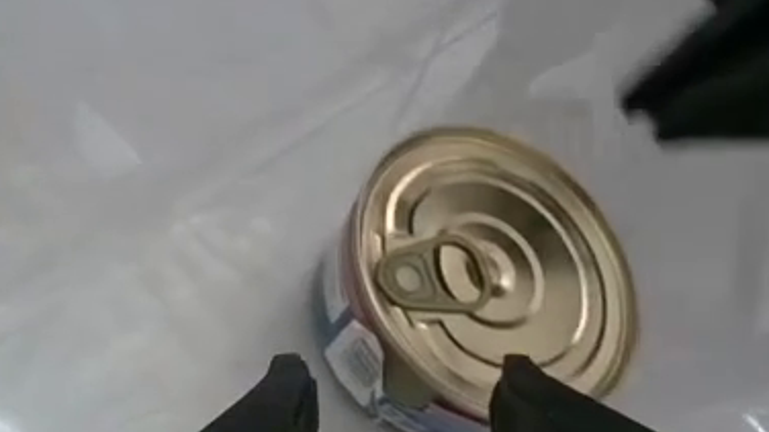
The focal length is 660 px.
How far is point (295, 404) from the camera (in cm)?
8.6
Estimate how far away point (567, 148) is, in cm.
29.3
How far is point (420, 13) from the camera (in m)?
0.29
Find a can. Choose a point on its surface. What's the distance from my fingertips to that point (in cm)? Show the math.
Where the fingertips would meet: pixel (401, 392), depth ≈ 11.0 cm
Can: pixel (477, 277), depth ≈ 17.7 cm
Forward = object depth - fingertip depth = 17.7 - 11.0 = 6.7 cm
Right of the fingertips ≈ 2.7 cm
Down from the fingertips ≈ -1.9 cm
Distance = sqrt(forward^2 + right^2 + down^2) = sqrt(6.7^2 + 2.7^2 + (-1.9)^2) = 7.5 cm
